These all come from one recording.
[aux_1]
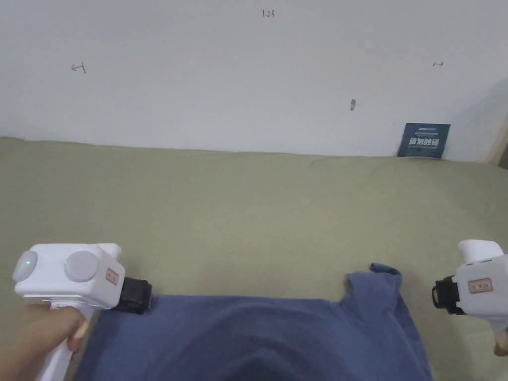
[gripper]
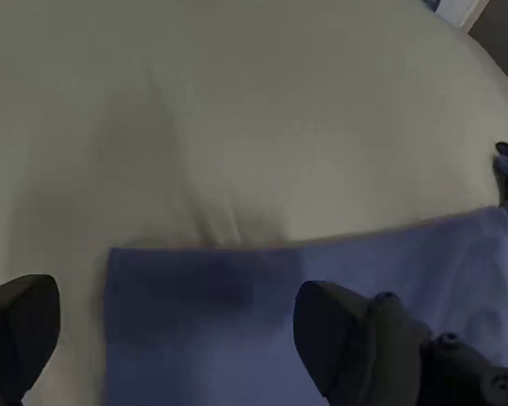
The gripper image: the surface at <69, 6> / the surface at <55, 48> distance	8.0 cm.
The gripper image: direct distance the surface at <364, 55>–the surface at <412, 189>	16.8 cm.
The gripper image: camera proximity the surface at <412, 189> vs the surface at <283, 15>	The surface at <412, 189>.
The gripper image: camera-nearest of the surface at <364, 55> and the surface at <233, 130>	The surface at <233, 130>.
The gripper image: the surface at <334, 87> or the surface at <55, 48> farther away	The surface at <334, 87>.
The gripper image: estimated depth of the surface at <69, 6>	16.9 cm.
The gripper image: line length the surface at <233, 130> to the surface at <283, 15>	19.7 cm.
